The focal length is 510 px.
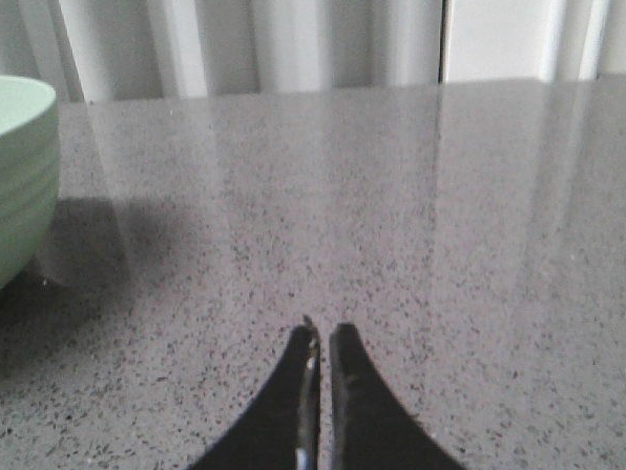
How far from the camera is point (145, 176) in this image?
0.411 meters

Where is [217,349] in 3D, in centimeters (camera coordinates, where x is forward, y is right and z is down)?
(22.8, -4.2, 5.0)

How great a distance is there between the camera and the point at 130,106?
1.964ft

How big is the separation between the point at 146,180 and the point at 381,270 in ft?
0.722

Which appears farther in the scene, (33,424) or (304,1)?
(304,1)

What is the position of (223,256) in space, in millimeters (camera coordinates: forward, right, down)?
(298, -52, 12)

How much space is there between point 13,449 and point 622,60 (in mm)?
711

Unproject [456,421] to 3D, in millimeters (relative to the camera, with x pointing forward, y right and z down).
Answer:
(189, 52, 67)

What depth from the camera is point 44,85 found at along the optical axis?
272mm

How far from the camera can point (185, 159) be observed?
17.36 inches

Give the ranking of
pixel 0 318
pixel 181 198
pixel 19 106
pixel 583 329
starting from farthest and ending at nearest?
1. pixel 181 198
2. pixel 19 106
3. pixel 0 318
4. pixel 583 329

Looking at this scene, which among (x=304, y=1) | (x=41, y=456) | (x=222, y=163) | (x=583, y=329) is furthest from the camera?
(x=304, y=1)

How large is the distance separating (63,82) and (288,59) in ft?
0.929

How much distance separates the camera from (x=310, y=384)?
0.088 meters

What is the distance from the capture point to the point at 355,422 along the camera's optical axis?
0.255 ft

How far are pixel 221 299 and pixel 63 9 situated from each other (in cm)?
51.2

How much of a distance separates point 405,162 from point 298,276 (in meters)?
0.176

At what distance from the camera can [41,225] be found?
0.249m

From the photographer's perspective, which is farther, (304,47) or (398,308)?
(304,47)

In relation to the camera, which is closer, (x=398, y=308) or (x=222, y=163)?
(x=398, y=308)

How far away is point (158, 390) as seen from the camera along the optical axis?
210mm

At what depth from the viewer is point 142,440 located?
0.620 ft

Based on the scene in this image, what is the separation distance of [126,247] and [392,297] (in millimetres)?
163
